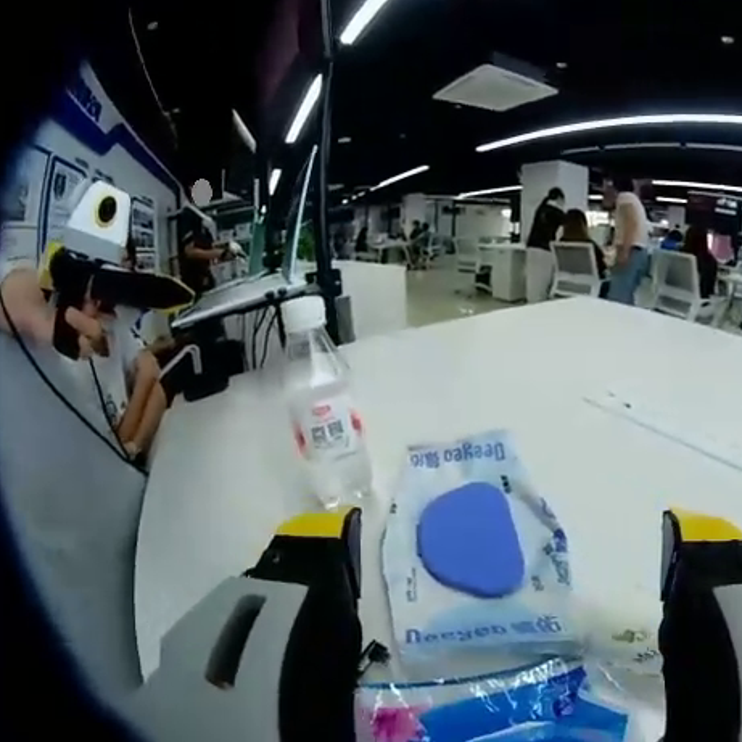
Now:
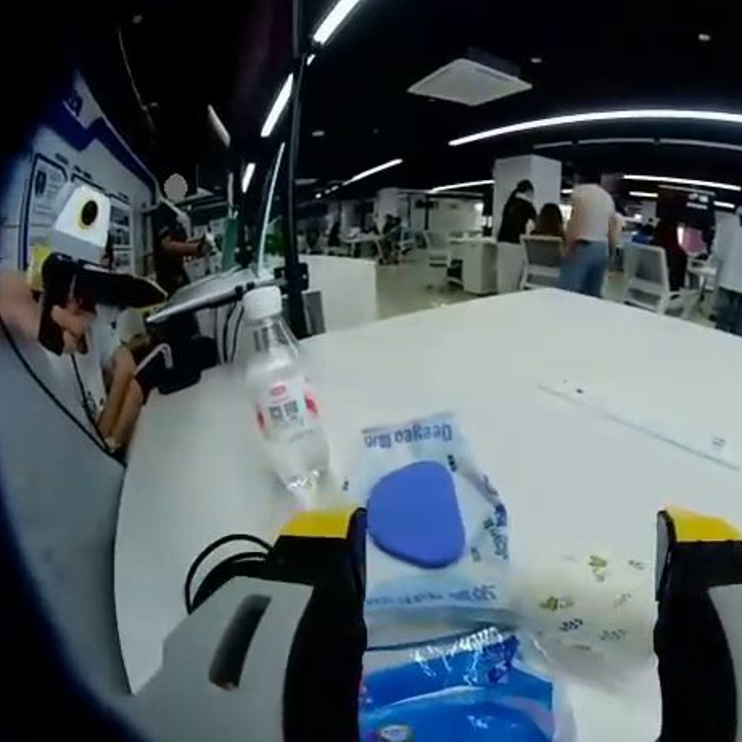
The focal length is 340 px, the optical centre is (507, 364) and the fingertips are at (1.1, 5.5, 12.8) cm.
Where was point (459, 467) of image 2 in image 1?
[513, 489]
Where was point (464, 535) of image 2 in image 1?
[523, 562]
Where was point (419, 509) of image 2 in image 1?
[473, 534]
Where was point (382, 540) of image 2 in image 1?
[435, 567]
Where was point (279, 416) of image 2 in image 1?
[321, 436]
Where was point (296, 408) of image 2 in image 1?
[341, 428]
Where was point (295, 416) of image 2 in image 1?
[339, 436]
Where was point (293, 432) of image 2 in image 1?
[337, 452]
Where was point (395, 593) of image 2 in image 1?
[454, 626]
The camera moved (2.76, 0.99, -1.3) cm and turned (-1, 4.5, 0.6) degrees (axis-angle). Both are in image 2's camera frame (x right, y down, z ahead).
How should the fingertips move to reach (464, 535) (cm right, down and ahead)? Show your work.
Match in image 1: (523, 562)
Lens distortion: too large to triangulate
Depth ≈ 22.4 cm
Right of the camera ≈ -3.1 cm
Down from the camera ≈ 12.4 cm
From the fingertips = (right, down, depth) − fingertips = (-3.1, 12.4, 22.4) − (1.1, 5.5, 12.8) = (-4.2, 6.9, 9.6) cm
Between the fingers? no
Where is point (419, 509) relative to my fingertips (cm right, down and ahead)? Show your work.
Match in image 1: (473, 534)
Lens distortion: too large to triangulate
Depth ≈ 24.2 cm
Right of the camera ≈ -6.9 cm
Down from the camera ≈ 11.3 cm
From the fingertips = (right, down, depth) − fingertips = (-6.9, 11.3, 24.2) − (1.1, 5.5, 12.8) = (-8.0, 5.8, 11.4) cm
Between the fingers? no
